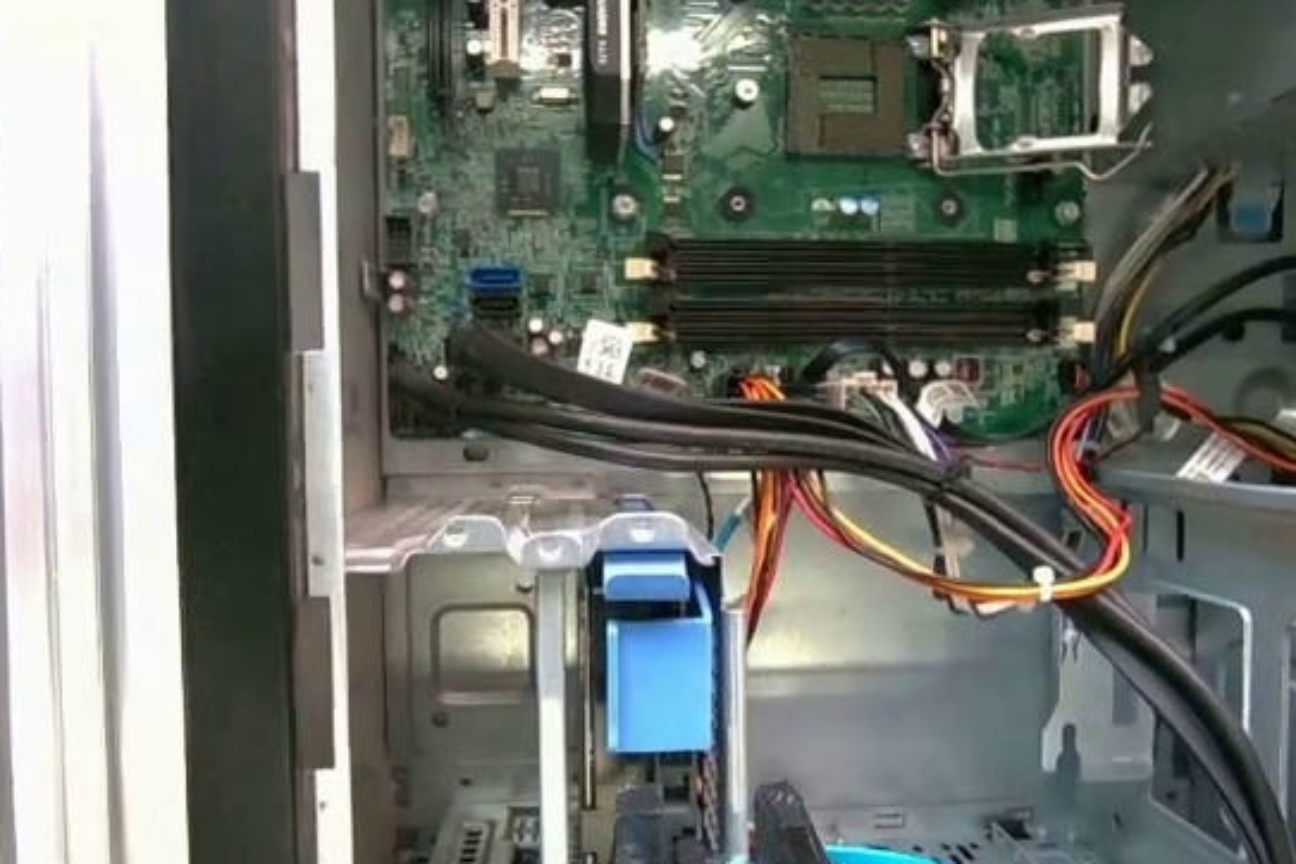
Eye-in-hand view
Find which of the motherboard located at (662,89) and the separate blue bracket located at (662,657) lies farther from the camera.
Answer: The motherboard is more distant.
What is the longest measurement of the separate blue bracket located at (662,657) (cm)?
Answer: 4.0 cm or so.
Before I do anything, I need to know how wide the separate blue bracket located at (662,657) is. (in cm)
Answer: Roughly 2.2 cm.
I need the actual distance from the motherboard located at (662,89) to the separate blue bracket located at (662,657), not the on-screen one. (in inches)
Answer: Roughly 8.4 in in a straight line.
